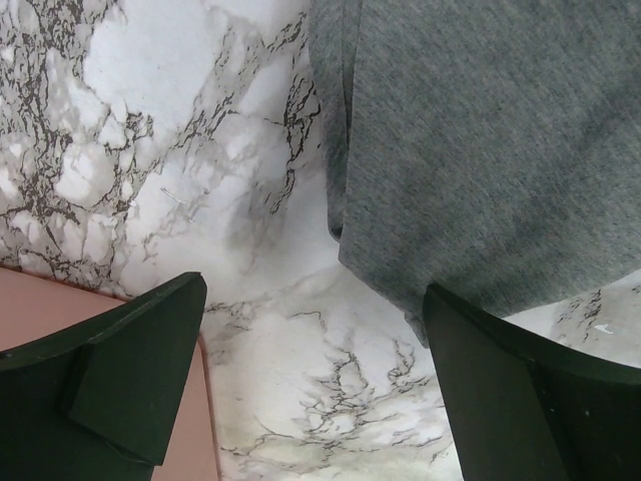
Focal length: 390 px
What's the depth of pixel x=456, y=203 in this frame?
about 5.0 in
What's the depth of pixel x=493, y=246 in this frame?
about 5.2 in
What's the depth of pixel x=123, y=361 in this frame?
about 3.7 in
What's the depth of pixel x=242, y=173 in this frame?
about 5.8 in
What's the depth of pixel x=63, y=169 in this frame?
about 6.7 in
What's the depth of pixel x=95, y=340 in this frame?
about 3.3 in
